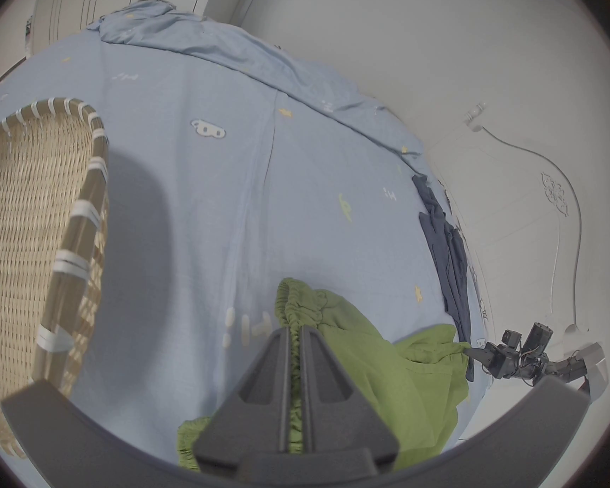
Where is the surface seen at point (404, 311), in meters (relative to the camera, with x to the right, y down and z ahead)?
(0.167, 0.114, 0.279)

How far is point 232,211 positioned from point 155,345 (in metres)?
0.143

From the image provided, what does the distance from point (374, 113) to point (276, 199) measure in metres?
0.562

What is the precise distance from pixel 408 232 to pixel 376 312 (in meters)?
0.247

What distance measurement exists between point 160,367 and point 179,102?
331 millimetres

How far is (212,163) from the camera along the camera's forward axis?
18.8cm

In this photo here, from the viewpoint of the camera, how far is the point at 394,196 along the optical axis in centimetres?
43.4

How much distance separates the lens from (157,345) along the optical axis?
4.03 inches

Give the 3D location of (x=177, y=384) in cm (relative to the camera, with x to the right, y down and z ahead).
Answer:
(-9.5, 10.9, 9.9)

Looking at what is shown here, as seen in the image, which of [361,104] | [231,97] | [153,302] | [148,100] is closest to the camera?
[153,302]

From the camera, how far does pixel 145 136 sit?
149 millimetres

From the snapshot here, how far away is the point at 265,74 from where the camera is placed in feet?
1.124

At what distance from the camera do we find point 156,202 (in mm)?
139

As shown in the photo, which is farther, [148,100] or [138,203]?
[148,100]

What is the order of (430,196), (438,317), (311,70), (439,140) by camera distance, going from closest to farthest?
(438,317) → (311,70) → (430,196) → (439,140)

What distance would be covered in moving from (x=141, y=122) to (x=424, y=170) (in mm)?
909

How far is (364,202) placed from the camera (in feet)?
1.096

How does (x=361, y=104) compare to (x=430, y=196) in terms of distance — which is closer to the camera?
(x=361, y=104)

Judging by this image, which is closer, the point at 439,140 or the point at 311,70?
the point at 311,70

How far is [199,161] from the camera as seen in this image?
0.589 ft

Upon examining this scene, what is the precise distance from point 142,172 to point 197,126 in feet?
0.346

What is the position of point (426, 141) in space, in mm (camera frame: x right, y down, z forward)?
(874, -715, 1049)

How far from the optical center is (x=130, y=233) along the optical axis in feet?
0.383
